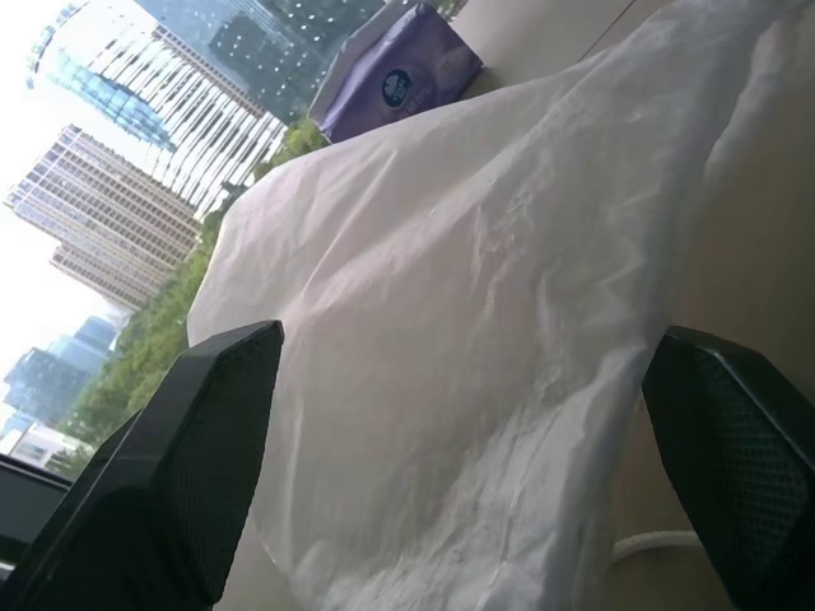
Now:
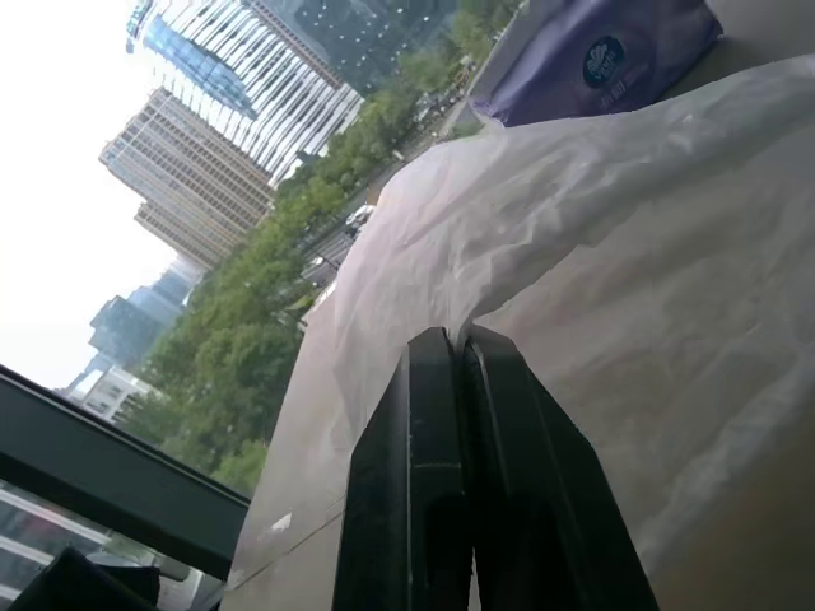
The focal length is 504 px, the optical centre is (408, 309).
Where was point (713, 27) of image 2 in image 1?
[474, 60]
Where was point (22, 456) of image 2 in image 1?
out of view
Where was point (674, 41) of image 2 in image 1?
[443, 74]
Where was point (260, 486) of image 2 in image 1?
hidden
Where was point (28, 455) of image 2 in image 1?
out of view
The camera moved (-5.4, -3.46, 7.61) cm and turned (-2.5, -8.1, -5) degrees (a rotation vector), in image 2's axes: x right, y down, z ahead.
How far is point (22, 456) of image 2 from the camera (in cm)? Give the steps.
In image 1: out of view, so can't triangulate
Depth by eye: about 72.8 cm
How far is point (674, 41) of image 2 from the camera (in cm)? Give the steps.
In image 1: (443, 74)
Lens distortion: small
With the camera's turn undone = (443, 74) rotated by (2.5, 8.1, 5) degrees = (540, 48)
Disparity in x = 540 - 674 = -134 px
Pixels from centre = 540 - 408 = 132 px
Depth = (focal length * move right - pixels from centre * move ahead) / disparity = (504 * (-5.4) - 132 * 7.61) / (-134) = (-2721.6 - 1004.52) / (-134) = -3726.12 / (-134) = 27.8 cm
